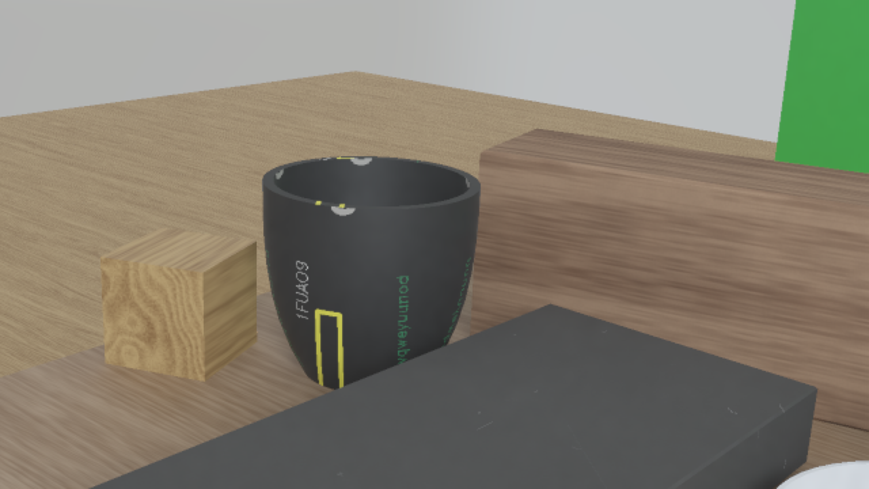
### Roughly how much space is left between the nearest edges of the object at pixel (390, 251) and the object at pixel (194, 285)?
roughly 1 centimetre

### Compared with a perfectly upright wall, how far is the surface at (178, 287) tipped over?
roughly 0°

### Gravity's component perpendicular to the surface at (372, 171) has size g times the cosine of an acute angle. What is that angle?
roughly 90°

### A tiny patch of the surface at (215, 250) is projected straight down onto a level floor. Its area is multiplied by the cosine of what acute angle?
roughly 0°

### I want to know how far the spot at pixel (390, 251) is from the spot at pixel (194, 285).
roughly 8 centimetres

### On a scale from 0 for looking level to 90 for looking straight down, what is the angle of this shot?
roughly 17°

